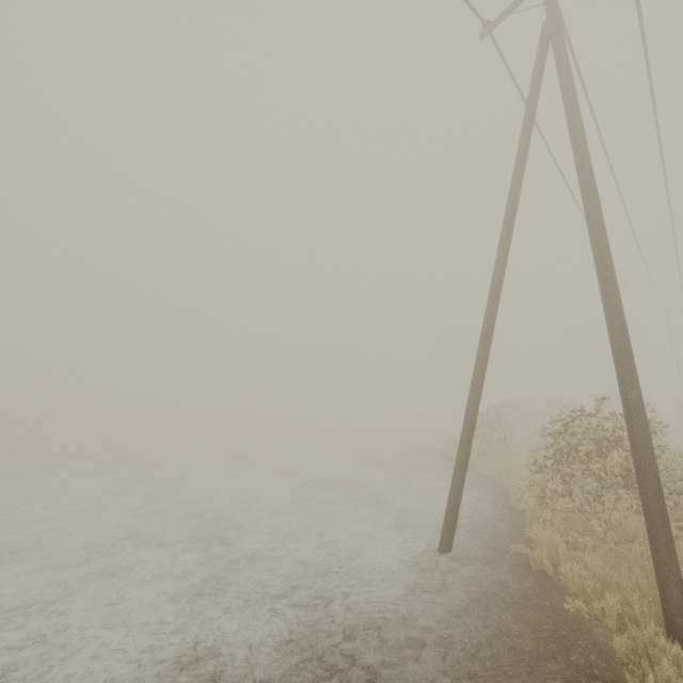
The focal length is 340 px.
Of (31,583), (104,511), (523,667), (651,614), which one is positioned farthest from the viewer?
(104,511)

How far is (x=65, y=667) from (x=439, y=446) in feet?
72.0

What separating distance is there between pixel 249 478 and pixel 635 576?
13473 millimetres

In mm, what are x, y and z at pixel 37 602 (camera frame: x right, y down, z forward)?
(-5261, 4522, 5918)

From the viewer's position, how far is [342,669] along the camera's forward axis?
431cm

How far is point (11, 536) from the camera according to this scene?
886 centimetres

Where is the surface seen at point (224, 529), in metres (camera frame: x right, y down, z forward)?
(-3.15, 5.08, 9.20)

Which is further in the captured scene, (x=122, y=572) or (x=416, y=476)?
(x=416, y=476)

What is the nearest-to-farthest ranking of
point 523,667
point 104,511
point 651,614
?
point 523,667, point 651,614, point 104,511

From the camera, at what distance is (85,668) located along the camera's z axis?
14.5ft

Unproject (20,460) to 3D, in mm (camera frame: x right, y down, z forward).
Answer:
(-18855, 6996, 20078)

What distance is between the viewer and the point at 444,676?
13.7 ft

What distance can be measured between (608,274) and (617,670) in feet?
17.8

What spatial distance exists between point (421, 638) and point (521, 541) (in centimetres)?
442

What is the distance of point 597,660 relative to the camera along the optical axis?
14.3 ft

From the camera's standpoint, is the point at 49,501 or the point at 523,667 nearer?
the point at 523,667

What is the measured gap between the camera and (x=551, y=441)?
42.8 feet

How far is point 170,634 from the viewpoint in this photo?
16.5ft

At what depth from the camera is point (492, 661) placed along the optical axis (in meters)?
4.39

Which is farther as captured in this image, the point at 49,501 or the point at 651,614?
the point at 49,501

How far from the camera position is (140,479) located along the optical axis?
15.3 m
